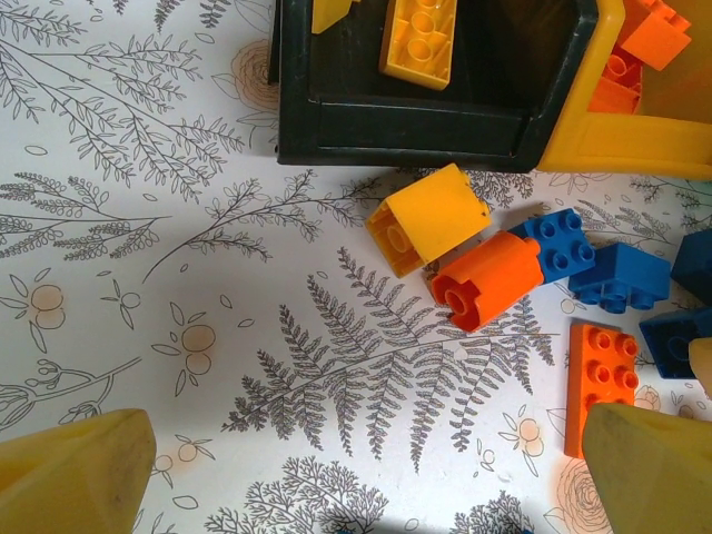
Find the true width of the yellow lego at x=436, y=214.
A gripper closing on the yellow lego at x=436, y=214 needs an opening of about 3.1 cm.
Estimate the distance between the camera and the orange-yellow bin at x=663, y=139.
The camera sees the orange-yellow bin at x=663, y=139 at a depth of 21.2 cm.
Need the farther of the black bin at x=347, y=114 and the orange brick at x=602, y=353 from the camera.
Of the black bin at x=347, y=114 and the orange brick at x=602, y=353, the one with the larger depth is the orange brick.
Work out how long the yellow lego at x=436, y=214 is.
The actual length of the yellow lego at x=436, y=214 is close to 4.8 cm.
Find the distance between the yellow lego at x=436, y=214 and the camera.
The yellow lego at x=436, y=214 lies at roughly 18.1 cm from the camera.
